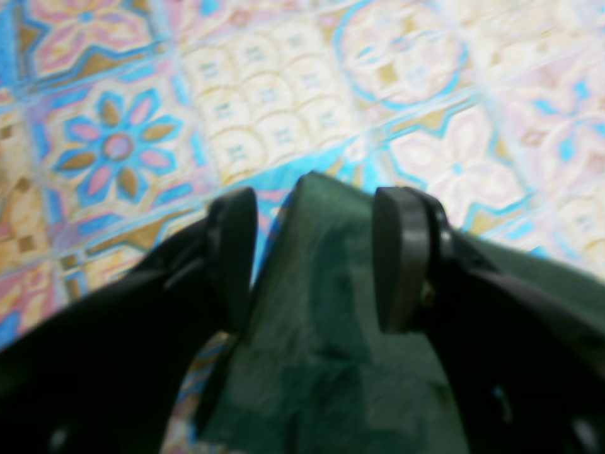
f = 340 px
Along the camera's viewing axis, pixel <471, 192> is 7.9 inches out.
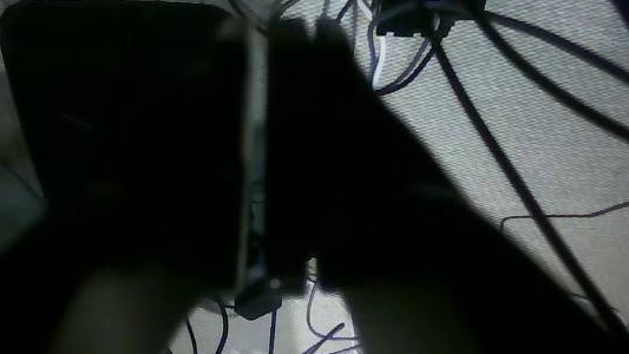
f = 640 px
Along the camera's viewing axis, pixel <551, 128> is 35.0 inches out.
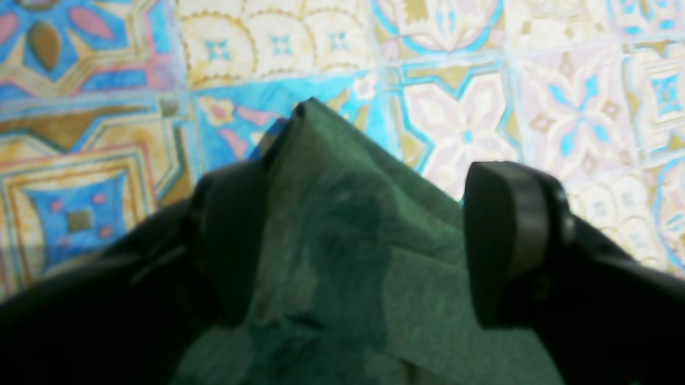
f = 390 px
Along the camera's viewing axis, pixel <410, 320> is 6.5 inches out.
